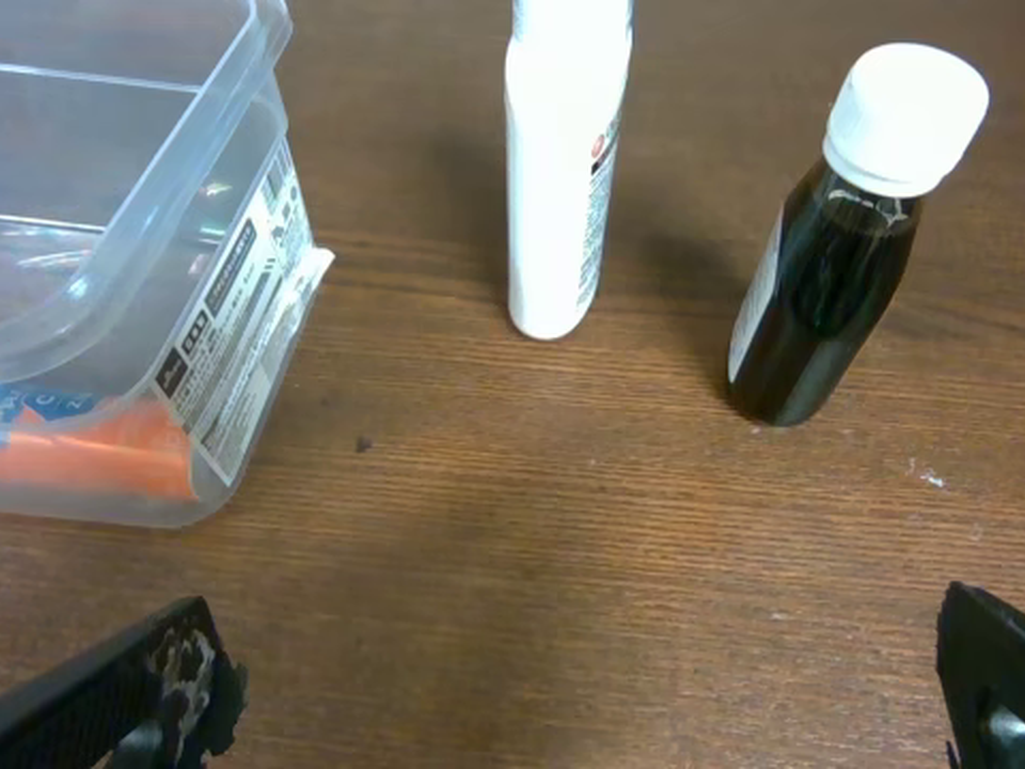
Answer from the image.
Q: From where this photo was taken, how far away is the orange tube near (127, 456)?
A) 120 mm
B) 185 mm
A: B
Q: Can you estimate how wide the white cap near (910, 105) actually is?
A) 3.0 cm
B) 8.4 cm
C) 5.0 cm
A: A
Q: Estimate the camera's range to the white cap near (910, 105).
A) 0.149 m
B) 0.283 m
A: A
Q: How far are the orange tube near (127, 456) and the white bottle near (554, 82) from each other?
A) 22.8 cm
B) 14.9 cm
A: B
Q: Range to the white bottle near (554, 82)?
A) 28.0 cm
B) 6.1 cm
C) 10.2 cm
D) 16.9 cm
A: D
